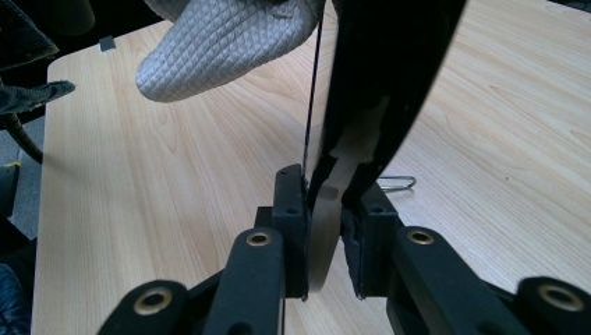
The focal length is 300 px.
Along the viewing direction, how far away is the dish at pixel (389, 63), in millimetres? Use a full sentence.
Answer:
Seen from the camera, the dish at pixel (389, 63) lies at a depth of 45 millimetres.
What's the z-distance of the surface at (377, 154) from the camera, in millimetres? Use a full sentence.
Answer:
Measured from the camera, the surface at (377, 154) is 61 millimetres away.
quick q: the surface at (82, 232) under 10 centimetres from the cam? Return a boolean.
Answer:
False
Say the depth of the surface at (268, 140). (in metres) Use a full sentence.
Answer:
The surface at (268, 140) is at a depth of 0.283 metres.
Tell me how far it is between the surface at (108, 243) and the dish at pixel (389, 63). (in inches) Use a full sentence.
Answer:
Going straight from the surface at (108, 243) to the dish at pixel (389, 63) covers 10.2 inches.
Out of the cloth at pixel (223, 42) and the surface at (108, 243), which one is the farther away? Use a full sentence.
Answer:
Looking at the cloth at pixel (223, 42) and the surface at (108, 243), the one further back is the surface at (108, 243).
